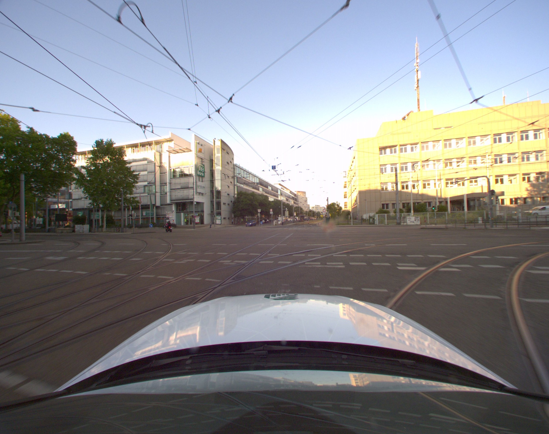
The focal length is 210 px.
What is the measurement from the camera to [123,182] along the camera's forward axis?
112ft

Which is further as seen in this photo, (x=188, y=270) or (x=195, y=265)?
(x=195, y=265)

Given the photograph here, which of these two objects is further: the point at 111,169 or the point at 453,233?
the point at 111,169

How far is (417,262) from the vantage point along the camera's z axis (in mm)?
6789

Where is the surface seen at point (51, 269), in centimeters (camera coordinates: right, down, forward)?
(-810, 187, 734)

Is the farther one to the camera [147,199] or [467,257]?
[147,199]

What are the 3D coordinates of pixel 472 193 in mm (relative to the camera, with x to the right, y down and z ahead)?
(44685, -5046, 47231)

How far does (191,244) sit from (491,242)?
17917mm

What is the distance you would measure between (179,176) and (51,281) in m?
58.5

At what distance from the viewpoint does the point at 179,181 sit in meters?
58.0

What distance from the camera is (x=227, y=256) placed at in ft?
29.9

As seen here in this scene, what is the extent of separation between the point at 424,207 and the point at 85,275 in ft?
184

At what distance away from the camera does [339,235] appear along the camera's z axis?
19000mm

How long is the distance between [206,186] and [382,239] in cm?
5568

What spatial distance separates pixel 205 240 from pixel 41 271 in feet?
33.2

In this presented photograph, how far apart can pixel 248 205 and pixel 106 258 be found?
52978 mm

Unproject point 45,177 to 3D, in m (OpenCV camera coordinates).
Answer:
(-43.54, -6.98, 38.34)

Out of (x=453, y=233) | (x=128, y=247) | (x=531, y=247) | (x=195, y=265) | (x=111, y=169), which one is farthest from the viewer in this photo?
(x=111, y=169)

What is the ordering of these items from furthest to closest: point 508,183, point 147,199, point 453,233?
point 147,199 → point 508,183 → point 453,233

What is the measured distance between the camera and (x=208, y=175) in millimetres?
61851

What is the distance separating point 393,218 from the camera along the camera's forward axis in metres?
39.9

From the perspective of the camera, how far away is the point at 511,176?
45584 millimetres

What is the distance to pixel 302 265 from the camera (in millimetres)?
6917
